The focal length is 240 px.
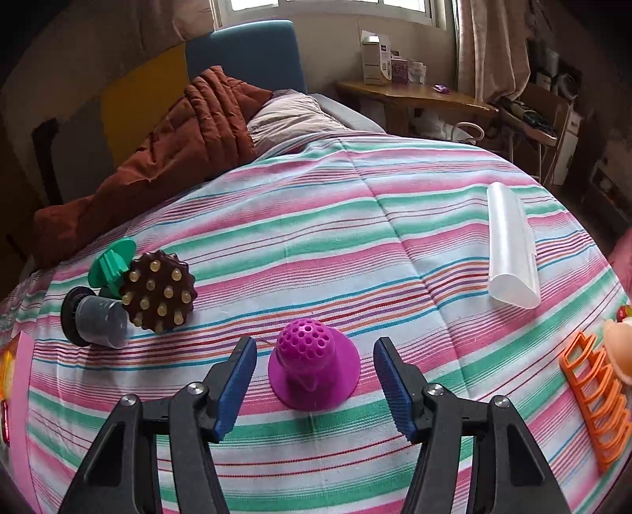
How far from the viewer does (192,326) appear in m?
0.17

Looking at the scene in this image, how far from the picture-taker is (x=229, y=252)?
0.707 feet

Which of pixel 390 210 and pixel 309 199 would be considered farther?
pixel 309 199

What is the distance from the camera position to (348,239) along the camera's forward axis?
8.22 inches

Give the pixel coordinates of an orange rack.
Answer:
(596, 399)

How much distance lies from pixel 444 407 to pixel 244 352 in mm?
84

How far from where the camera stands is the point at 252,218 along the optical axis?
24.1 cm

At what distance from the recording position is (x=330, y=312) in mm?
167

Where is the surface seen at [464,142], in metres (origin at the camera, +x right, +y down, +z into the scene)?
(0.540, -0.483, 0.651)

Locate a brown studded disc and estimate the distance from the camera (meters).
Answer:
[157,292], 0.147 meters

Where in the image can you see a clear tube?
(509, 253)

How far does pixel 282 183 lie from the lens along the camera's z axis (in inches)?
10.73

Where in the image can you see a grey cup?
(96, 320)

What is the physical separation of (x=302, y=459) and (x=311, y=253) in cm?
15.3

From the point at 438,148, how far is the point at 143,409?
448 mm

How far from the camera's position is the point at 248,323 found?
0.546 ft

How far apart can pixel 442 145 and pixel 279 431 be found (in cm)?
44.7

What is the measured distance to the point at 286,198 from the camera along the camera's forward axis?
25.3 cm

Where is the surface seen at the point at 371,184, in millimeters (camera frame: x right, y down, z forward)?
(65, -105, 257)

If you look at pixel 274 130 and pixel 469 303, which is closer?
pixel 469 303

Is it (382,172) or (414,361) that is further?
(382,172)
